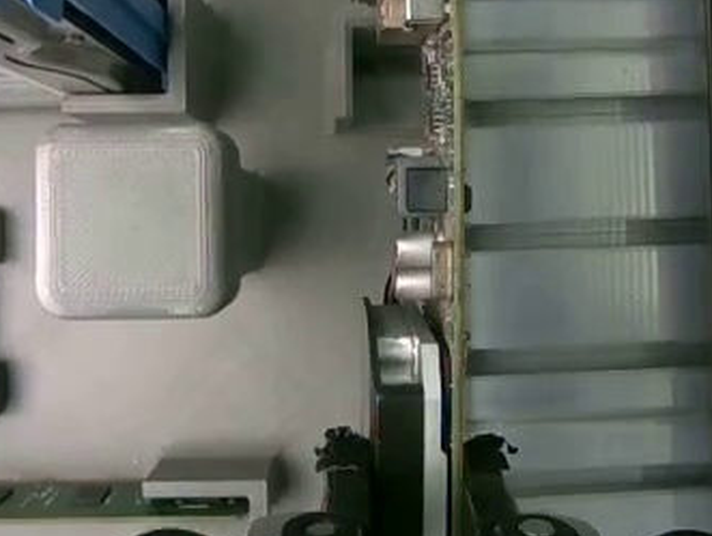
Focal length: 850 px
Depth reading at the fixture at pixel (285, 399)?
10.6 inches.
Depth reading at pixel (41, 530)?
10.6 inches.
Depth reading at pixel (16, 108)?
10.2 inches.
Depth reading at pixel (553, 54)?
10.5 inches.
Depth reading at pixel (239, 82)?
10.3 inches.
